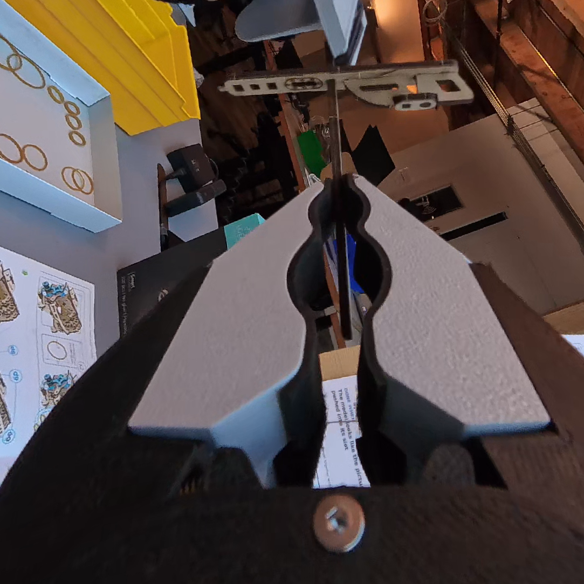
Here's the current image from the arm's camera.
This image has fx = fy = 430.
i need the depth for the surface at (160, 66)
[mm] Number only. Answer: 641
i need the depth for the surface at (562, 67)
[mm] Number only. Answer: 4036
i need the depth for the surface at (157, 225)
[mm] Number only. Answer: 615
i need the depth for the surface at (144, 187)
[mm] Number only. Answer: 612
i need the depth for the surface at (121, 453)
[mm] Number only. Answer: 69
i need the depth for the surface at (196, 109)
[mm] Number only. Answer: 587
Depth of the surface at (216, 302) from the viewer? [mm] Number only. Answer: 90
